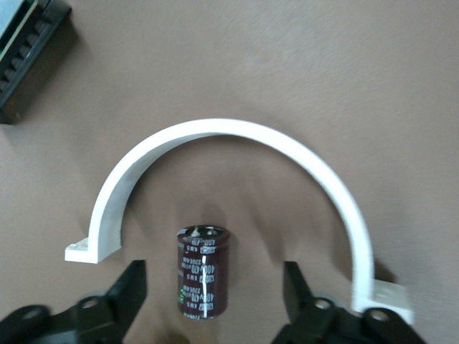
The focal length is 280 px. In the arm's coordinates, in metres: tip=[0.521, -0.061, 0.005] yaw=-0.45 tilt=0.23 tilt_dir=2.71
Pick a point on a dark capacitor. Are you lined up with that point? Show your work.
Dark capacitor: at (204, 271)
Where the gripper would land: (214, 280)
Gap right in the image: about -0.001 m
Gap up in the image: about 0.013 m
Image right, in the arm's axes = (cos(yaw), sin(yaw)) = (cos(-0.45), sin(-0.45)) = (0.900, -0.435)
Image up, in the arm's axes = (-sin(yaw), cos(yaw)) = (0.435, 0.900)
Move = gap right * image right + gap up * image up = -0.001 * (0.900, -0.435) + 0.013 * (0.435, 0.900) = (0.005, 0.012) m
New position = tip + move = (0.521, -0.061) + (0.005, 0.012) = (0.526, -0.049) m
Length of the move = sqrt(0.005^2 + 0.012^2) = 0.013 m
Lined up (within 0.02 m)? 0.013 < 0.02, so yes
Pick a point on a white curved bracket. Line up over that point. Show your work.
White curved bracket: at (237, 127)
Where the gripper would land: (214, 280)
Gap right in the image: about 0.018 m
Gap up in the image: about 0.087 m
Image right, in the arm's axes = (cos(yaw), sin(yaw)) = (cos(-0.45), sin(-0.45)) = (0.900, -0.435)
Image up, in the arm's axes = (-sin(yaw), cos(yaw)) = (0.435, 0.900)
Move = gap right * image right + gap up * image up = 0.018 * (0.900, -0.435) + 0.087 * (0.435, 0.900) = (0.054, 0.070) m
New position = tip + move = (0.521, -0.061) + (0.054, 0.070) = (0.575, 0.009) m
Length of the move = sqrt(0.054^2 + 0.070^2) = 0.088 m
Lined up before moving (within 0.02 m)? 0.088 >= 0.02, so no
